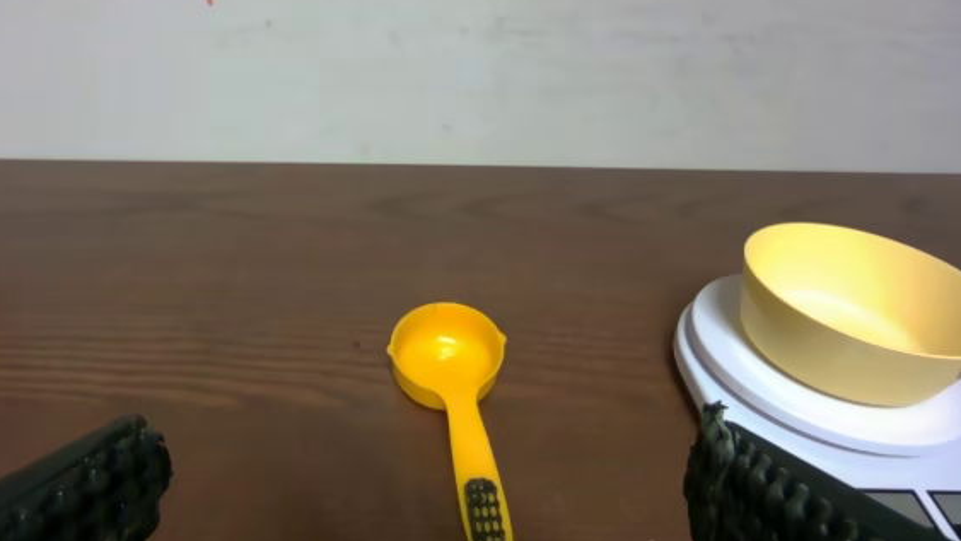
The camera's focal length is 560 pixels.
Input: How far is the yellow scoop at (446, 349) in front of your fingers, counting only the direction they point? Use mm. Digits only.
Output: 218
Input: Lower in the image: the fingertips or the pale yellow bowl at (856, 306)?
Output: the fingertips
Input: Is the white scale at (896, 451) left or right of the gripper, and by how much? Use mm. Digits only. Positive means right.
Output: +221
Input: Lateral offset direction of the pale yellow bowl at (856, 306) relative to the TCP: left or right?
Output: right
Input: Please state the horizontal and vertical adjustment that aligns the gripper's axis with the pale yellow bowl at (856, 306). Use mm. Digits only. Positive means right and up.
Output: [+253, -98]
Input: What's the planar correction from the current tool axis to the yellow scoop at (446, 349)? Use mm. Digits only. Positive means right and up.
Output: [+9, -134]
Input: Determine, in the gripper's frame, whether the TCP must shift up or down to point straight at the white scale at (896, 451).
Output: down
